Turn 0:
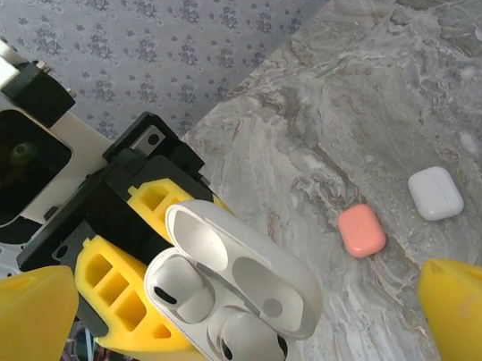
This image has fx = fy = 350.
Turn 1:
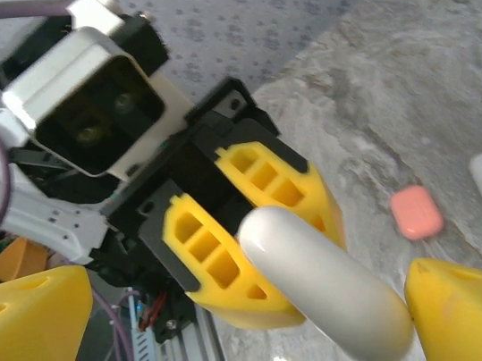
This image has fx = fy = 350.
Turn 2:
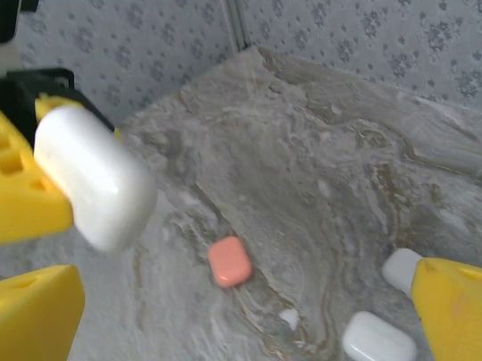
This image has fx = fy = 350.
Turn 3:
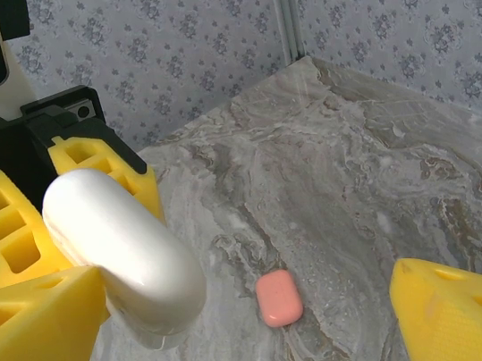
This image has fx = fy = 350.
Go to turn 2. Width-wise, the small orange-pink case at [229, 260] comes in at 4.5 cm.
